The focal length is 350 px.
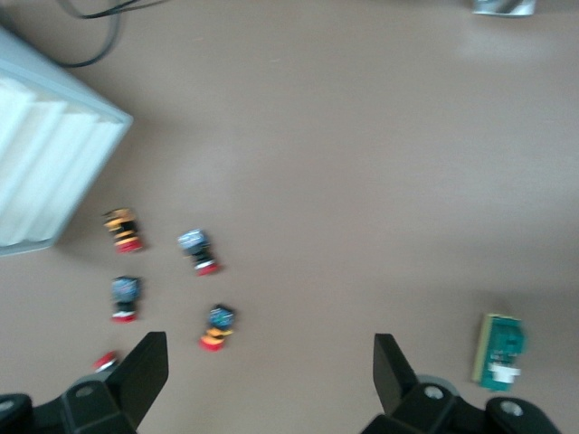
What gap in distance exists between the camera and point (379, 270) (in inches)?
23.73

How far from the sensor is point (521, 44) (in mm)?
561

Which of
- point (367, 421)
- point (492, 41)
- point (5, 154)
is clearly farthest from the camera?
point (367, 421)

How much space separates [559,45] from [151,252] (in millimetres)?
764

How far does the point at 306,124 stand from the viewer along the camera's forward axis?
59.5cm

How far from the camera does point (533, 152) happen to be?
22.48 inches

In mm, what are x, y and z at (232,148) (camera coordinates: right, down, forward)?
(-104, -125, 608)

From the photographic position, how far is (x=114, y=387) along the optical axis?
0.11 metres

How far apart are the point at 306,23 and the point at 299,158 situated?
0.743 feet

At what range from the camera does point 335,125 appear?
23.30 inches

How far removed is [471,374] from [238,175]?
0.53 m

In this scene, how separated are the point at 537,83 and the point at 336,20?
0.34m

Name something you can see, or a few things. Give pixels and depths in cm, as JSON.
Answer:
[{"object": "load switch", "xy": [499, 351], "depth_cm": 55.3}]

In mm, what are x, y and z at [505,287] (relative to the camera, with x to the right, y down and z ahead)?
(361, 112, 589)

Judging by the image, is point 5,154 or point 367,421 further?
point 367,421

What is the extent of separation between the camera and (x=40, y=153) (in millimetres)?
498

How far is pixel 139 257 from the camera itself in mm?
634
